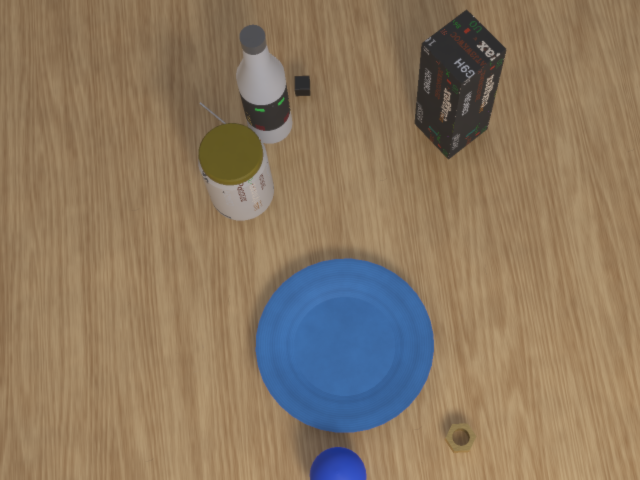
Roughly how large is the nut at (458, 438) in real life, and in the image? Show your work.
Physical size ≈ 3.6 cm
Opposite edges: (445, 438), (475, 438)
Size in the image = 475 − 445 = 30 px
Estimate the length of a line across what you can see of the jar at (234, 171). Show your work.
Physical size ≈ 8.0 cm
Opposite edges: (204, 179), (268, 163)
Size in the image = √((268 − 204)² + (179 − 163)²) = 66 px
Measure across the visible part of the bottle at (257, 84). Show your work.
Physical size ≈ 5.7 cm
Opposite edges: (239, 89), (285, 78)
Size in the image = √((285 − 239)² + (89 − 78)²) = 47 px
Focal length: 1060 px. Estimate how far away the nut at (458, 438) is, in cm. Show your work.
Depth = focal length × physical size ÷ size in the image = 1060 × 3.6 ÷ 30 = 127.2 cm
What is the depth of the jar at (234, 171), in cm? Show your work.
Depth = focal length × physical size ÷ size in the image = 1060 × 8.0 ÷ 66 = 128.5 cm
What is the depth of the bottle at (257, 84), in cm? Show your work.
Depth = focal length × physical size ÷ size in the image = 1060 × 5.7 ÷ 47 = 128.6 cm
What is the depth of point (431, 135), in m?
1.403
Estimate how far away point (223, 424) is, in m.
1.308
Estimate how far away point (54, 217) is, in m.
1.409
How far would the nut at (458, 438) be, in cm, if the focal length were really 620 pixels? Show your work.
Depth = focal length × physical size ÷ size in the image = 620 × 3.6 ÷ 30 = 74.4 cm
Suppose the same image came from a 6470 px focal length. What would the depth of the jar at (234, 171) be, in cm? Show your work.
Depth = focal length × physical size ÷ size in the image = 6470 × 8.0 ÷ 66 = 784.2 cm
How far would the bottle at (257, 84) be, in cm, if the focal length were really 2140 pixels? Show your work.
Depth = focal length × physical size ÷ size in the image = 2140 × 5.7 ÷ 47 = 259.5 cm
